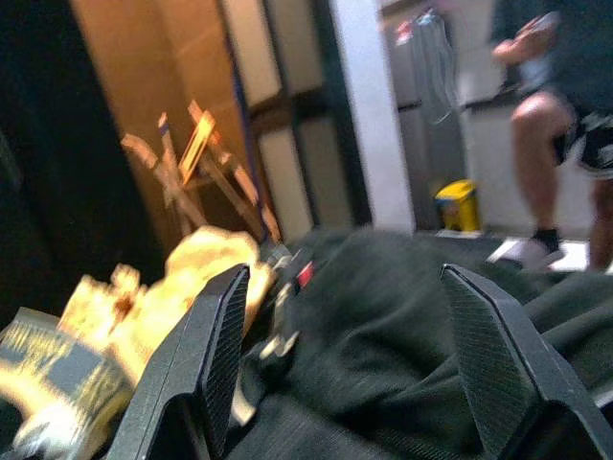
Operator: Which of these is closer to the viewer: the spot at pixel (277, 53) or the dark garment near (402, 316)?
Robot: dark garment near (402, 316)
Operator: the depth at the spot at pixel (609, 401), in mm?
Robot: 128
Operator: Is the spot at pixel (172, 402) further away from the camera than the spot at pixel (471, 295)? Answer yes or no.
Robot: no
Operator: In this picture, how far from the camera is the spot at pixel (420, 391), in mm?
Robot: 136
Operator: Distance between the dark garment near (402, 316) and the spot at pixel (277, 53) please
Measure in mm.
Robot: 1011
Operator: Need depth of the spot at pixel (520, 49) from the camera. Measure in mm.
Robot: 1107
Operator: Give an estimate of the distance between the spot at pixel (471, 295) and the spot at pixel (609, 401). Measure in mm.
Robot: 79
